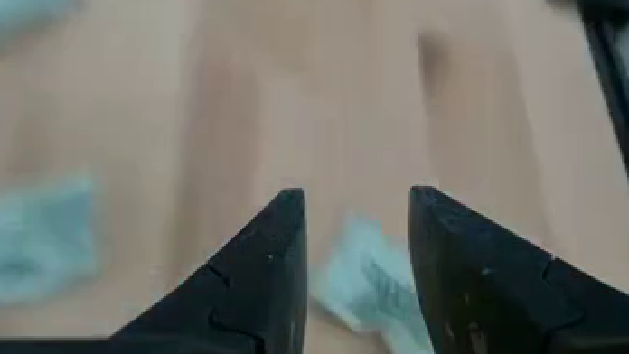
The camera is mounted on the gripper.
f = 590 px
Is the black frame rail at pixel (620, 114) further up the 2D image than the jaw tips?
Yes.
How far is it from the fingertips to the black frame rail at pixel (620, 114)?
7.7 in.
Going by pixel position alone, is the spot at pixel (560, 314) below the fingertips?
Yes.
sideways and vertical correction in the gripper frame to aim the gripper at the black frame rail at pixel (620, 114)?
Right: 5.1 in / down: 1.4 in.
